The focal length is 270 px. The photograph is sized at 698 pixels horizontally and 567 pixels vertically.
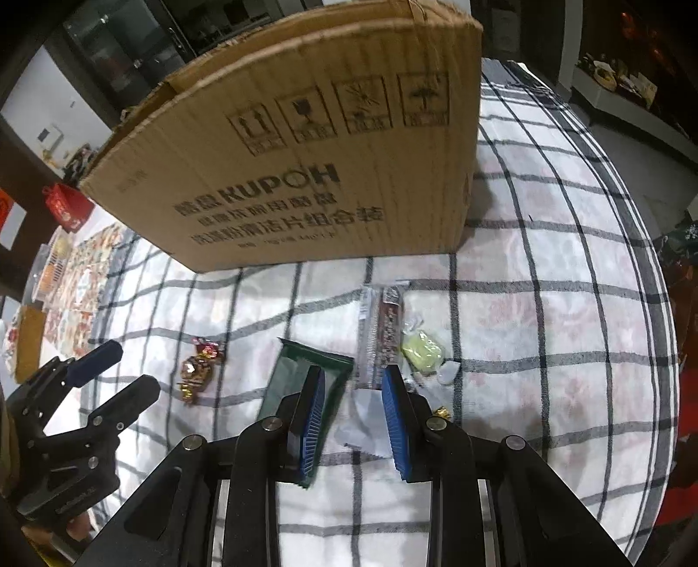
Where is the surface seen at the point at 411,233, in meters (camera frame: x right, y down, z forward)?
(0.035, -0.040, 0.155)

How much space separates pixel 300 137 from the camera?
90 millimetres

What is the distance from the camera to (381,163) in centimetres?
10.3

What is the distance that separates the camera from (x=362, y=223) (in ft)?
0.48

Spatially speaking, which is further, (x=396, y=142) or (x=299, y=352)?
(x=299, y=352)

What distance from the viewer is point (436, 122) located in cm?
7.9

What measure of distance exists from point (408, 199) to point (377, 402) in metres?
0.11

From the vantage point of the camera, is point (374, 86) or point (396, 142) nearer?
point (374, 86)

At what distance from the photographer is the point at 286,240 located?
0.17 m

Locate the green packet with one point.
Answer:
(301, 380)

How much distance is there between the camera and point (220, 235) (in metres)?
0.16

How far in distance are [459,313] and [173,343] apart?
24.1 centimetres

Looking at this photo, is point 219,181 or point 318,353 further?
point 318,353

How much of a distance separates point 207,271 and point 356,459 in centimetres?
20.2

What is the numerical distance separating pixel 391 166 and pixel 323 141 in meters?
0.03

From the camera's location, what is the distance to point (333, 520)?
13.1cm

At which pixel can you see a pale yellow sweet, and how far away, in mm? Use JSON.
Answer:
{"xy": [421, 351], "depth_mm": 151}

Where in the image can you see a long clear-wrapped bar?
(384,332)

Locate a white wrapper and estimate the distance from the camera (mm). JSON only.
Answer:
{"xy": [367, 423], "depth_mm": 148}

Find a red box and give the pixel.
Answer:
(66, 210)

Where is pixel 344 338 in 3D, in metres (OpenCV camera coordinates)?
(-0.005, 0.025, 0.174)

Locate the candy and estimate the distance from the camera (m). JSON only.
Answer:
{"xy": [199, 369], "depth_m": 0.178}

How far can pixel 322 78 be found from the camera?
6.5 cm
